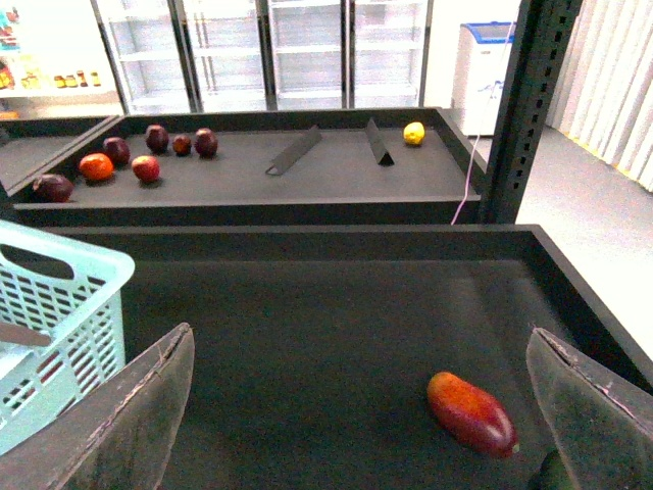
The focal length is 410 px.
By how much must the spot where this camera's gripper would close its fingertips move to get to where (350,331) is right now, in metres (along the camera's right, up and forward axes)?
(0.031, -0.111, 0.565)

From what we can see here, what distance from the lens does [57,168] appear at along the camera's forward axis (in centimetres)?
111.0

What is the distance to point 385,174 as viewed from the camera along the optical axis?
3.811 ft

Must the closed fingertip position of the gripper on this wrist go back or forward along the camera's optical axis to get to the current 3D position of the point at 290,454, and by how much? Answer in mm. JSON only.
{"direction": "forward", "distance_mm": 388}

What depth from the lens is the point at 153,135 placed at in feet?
4.384

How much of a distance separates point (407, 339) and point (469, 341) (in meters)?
0.098

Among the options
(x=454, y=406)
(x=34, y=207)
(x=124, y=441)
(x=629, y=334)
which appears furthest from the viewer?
(x=34, y=207)

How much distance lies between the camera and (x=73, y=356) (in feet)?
1.245

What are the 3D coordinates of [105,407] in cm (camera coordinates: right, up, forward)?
(-3.8, -2.7, 6.9)

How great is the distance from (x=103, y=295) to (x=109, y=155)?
1022 millimetres

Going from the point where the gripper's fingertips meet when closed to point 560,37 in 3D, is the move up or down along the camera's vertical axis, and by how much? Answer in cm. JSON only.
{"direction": "up", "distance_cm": 34.9}

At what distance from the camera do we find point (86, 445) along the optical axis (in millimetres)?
62

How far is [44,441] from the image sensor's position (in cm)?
6.3

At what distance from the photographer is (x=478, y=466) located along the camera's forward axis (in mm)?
464

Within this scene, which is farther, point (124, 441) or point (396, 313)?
point (396, 313)

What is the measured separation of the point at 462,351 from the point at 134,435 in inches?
24.11

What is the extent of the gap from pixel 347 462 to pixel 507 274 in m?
0.496

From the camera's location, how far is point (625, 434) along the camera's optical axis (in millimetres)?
71

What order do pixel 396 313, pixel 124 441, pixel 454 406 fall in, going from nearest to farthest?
pixel 124 441
pixel 454 406
pixel 396 313

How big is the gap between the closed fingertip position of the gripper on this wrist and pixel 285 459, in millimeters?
449

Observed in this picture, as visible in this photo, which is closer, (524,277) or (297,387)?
(297,387)

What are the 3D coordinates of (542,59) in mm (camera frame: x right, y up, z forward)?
(340, 300, 634)

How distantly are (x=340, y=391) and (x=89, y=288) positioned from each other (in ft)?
1.126

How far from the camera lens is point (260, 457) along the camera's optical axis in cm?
48.6

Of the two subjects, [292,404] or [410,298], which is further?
[410,298]

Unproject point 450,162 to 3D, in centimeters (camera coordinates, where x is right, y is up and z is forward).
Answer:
(37.3, 26.3, 122.3)

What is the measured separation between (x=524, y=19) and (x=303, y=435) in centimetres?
70.4
